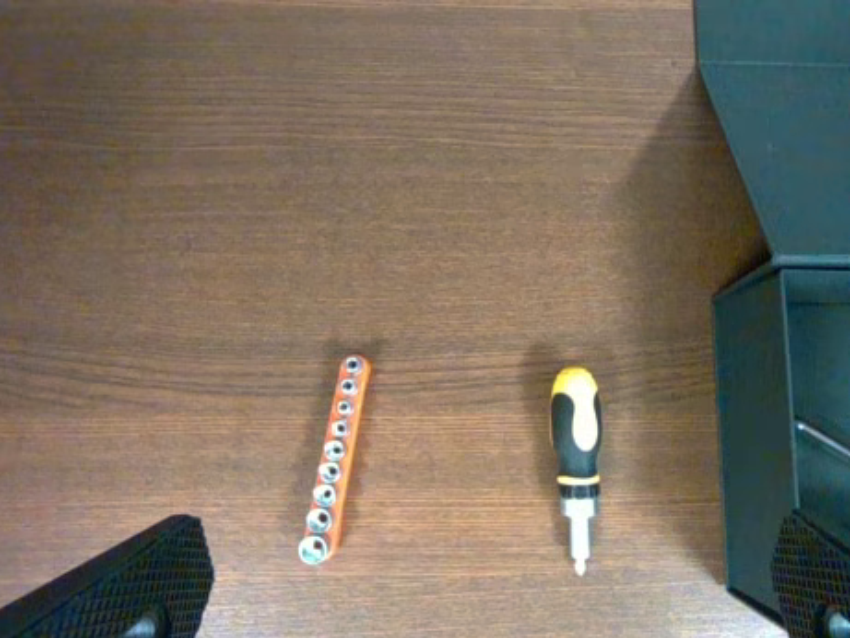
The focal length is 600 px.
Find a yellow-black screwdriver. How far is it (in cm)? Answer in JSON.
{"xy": [574, 388], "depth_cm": 34.6}
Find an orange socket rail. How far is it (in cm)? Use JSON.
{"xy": [323, 517], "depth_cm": 34.5}
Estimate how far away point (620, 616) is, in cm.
35.4
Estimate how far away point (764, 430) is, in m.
0.317
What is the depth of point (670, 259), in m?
0.391
